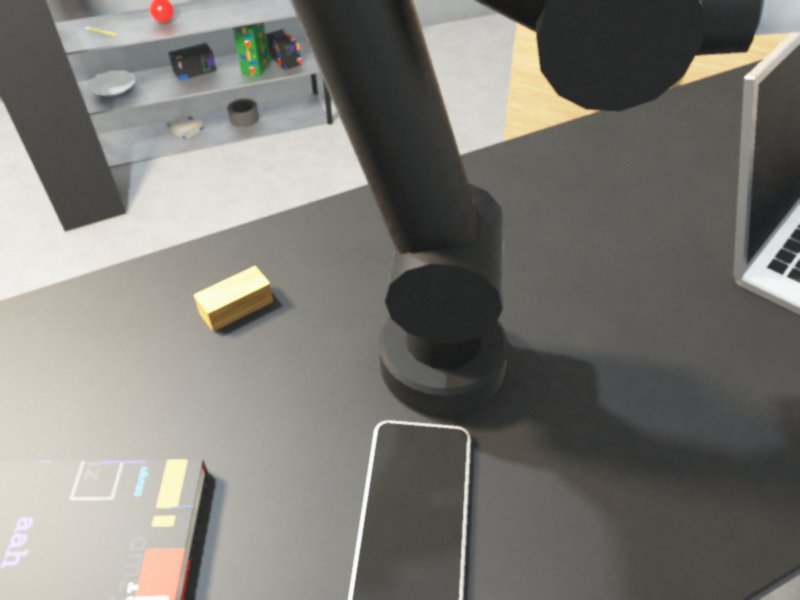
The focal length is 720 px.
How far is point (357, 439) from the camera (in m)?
0.572
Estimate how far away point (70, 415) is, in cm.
59.0
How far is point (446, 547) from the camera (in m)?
0.502
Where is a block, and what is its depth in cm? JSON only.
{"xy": [234, 298], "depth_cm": 64.3}
